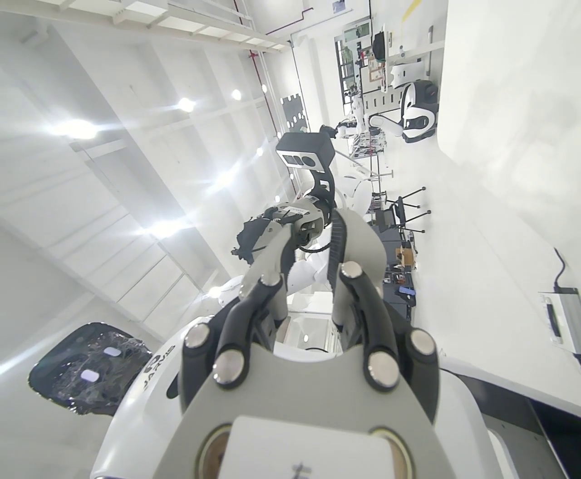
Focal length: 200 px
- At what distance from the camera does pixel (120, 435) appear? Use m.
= 0.315
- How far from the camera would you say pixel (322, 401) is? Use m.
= 0.054
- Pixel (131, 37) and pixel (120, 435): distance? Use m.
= 5.496
